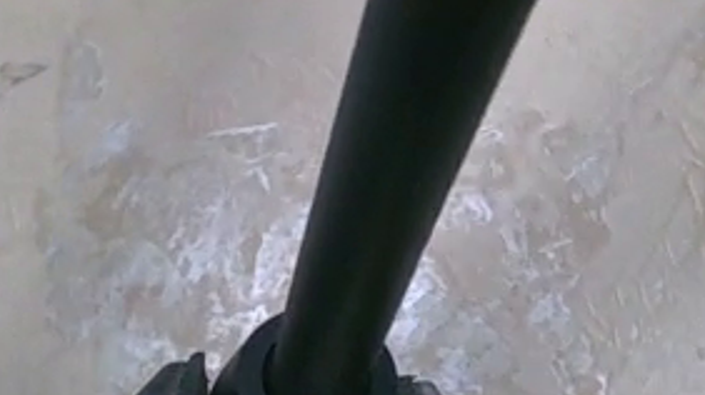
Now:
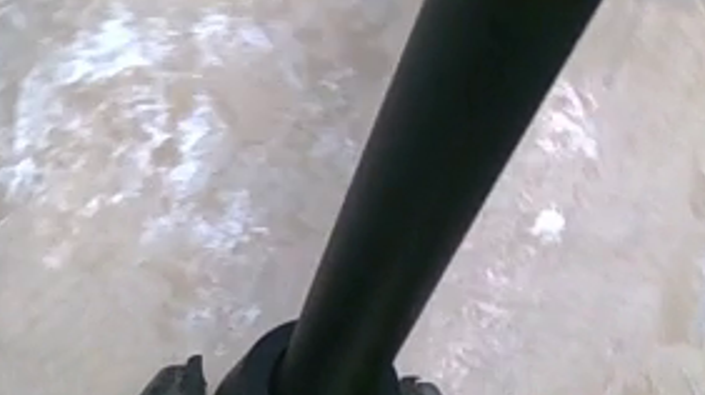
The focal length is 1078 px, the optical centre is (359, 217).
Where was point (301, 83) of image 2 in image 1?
[520, 250]
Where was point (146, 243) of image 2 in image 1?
hidden
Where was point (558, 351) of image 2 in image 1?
out of view
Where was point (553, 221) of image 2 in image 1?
out of view
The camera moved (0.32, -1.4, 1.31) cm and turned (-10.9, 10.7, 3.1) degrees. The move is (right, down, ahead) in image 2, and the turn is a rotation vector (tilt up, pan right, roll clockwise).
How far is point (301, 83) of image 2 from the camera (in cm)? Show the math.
Match in image 1: (520, 250)
Lens distortion: small
Without the rotation = (520, 250) rotated by (10.9, -10.7, -3.1) degrees = (314, 40)
Shift in y = 40 - 83 = -43 px
Pixels from centre = 40 - 217 = -177 px
Depth = (focal length * move down - pixels from centre * move ahead) / shift = (1078 * (-1.4) - (-177) * 1.31) / (-43) = (-1509.2 - (-231.87)) / (-43) = -1277.33 / (-43) = 29.7 cm
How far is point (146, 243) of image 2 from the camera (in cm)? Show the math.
Match in image 1: hidden, so can't triangulate
Estimated depth ~ 28.8 cm
